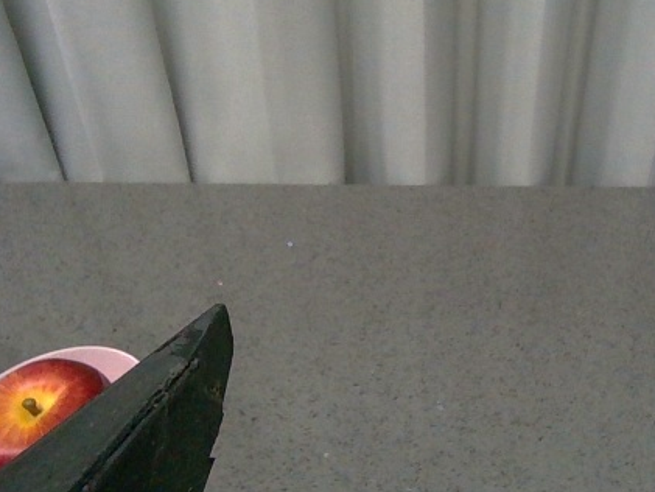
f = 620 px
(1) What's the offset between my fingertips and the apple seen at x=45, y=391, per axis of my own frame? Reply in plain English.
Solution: The displacement from the fingertips to the apple seen at x=45, y=391 in the end-effector frame is 0.224 metres to the left, 0.210 metres down and 0.168 metres forward.
